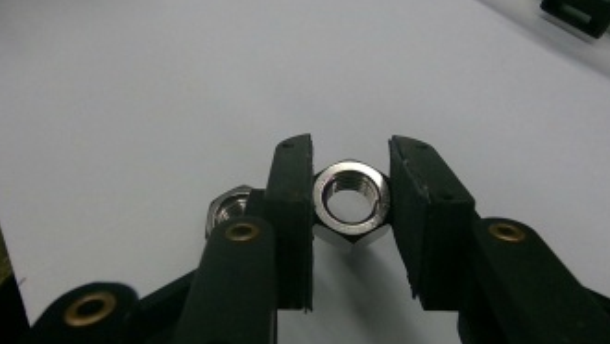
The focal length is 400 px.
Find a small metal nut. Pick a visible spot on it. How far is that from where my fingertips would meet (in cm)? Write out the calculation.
Where the fingertips would meet: pixel (349, 167), depth ≈ 11.2 cm
Small metal nut: pixel (348, 176), depth ≈ 9.4 cm
Forward = object depth - fingertip depth = 9.4 - 11.2 = -1.8 cm
Right of the fingertips ≈ -0.2 cm
Down from the fingertips ≈ 0.1 cm
Total distance = √(forward² + right² + down²) = √((-1.8)² + (-0.2)² + 0.1²) = 1.8 cm
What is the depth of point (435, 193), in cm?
7.2
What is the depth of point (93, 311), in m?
0.06
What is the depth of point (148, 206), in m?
0.14
